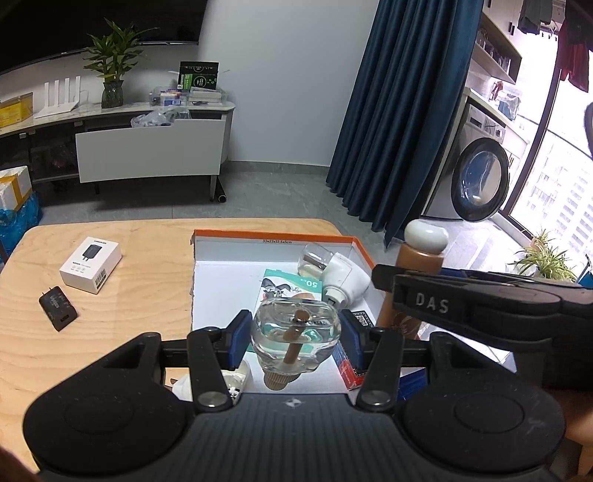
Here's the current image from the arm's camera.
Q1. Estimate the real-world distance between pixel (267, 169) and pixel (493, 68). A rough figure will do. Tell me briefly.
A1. The segment joining pixel (267, 169) and pixel (493, 68) has a length of 2.21 m.

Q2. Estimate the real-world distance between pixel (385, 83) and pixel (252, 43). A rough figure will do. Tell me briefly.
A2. The segment joining pixel (385, 83) and pixel (252, 43) has a length of 0.71 m.

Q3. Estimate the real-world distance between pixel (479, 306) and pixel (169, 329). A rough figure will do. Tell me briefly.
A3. The segment joining pixel (479, 306) and pixel (169, 329) has a length of 0.28 m.

